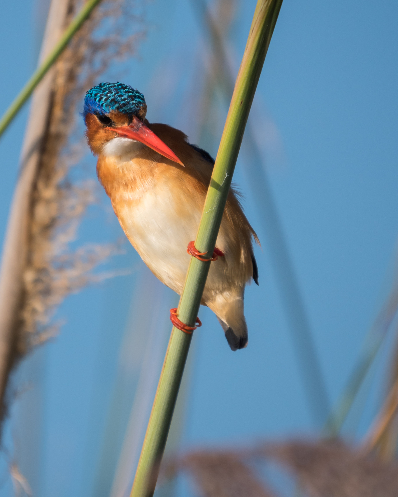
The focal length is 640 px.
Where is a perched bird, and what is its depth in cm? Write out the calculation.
Pixel: (168, 202)
Endpoints: (95, 86), (246, 345)
Apparent span = √((246 - 95)² + (345 - 86)²) = 300 px
Real span ≈ 10.3 cm
Depth = focal length · real span / apparent span = 640 · 10.3 / 300 = 22.0 cm
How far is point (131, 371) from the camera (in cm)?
28.0
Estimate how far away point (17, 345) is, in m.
0.237
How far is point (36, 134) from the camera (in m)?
0.238
